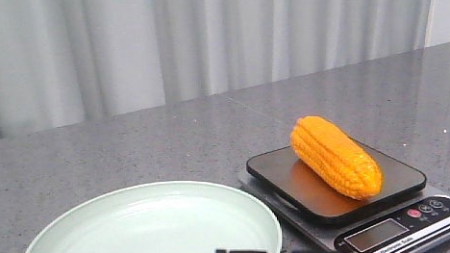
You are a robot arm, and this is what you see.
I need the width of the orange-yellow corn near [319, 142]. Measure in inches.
1.8 inches
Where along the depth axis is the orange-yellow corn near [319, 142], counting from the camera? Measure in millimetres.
450 millimetres
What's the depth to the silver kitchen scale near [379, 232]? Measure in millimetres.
401 millimetres
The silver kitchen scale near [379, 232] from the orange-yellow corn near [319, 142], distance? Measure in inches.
4.1 inches
